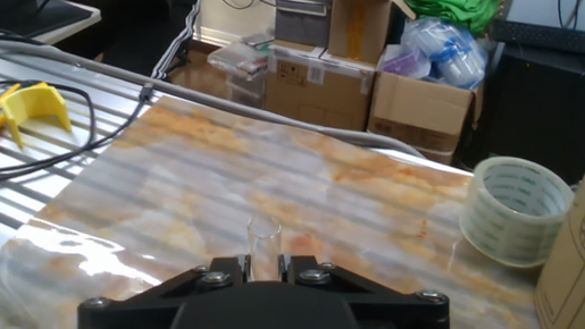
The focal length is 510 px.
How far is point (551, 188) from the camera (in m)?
0.51
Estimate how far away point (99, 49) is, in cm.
135.6
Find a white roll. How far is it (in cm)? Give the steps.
Position in the image: (518, 196)
Edge pixels: (491, 257), (533, 164)
Apparent size = √((533 - 491)² + (257 - 164)²) = 102 px
Real size ≈ 10.7 cm
Depth = focal length · real size / apparent size = 510 · 10.7 / 102 = 53.5 cm
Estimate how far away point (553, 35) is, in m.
1.69
